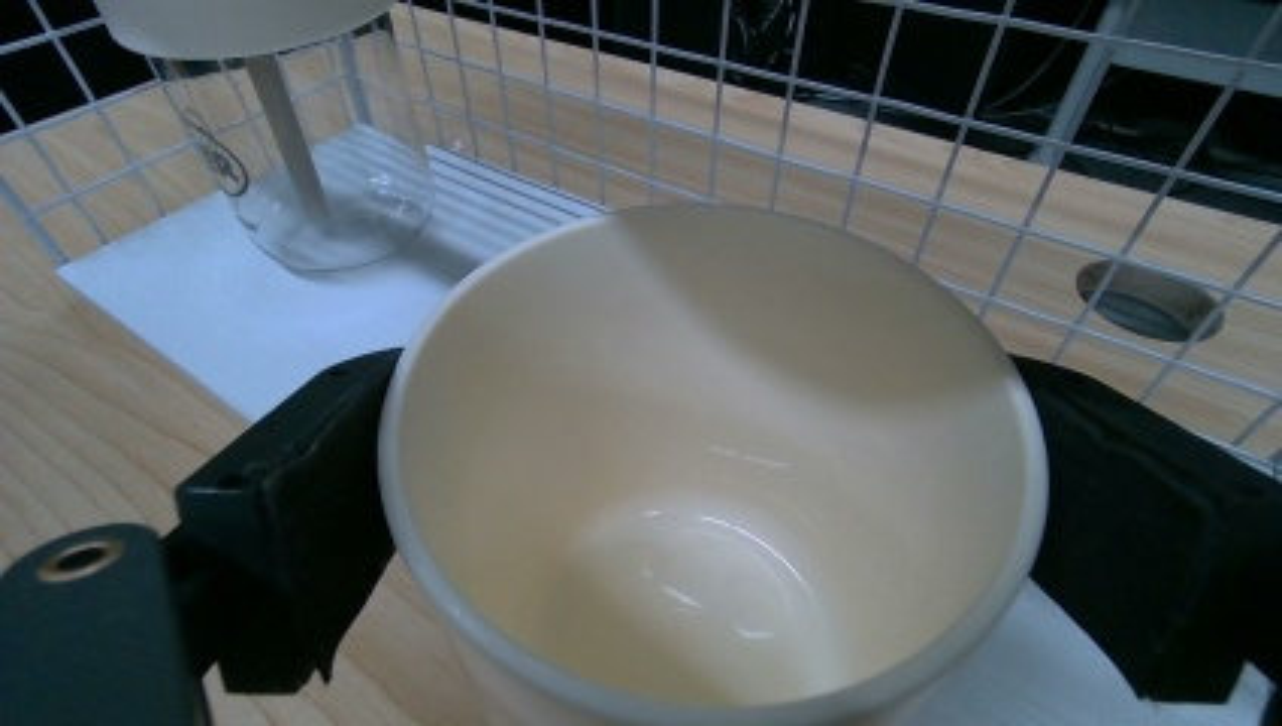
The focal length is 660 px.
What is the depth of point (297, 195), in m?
0.213
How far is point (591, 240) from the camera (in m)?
0.105
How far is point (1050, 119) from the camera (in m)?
1.583
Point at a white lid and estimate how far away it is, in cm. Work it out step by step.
Position in the image: (179, 37)
Edges: (110, 30), (343, 30)
Apparent size = 343 − 110 = 233 px
Real size ≈ 6.2 cm
Distance from the camera = focal length × real size ÷ apparent size = 660 × 6.2 ÷ 233 = 17.6 cm
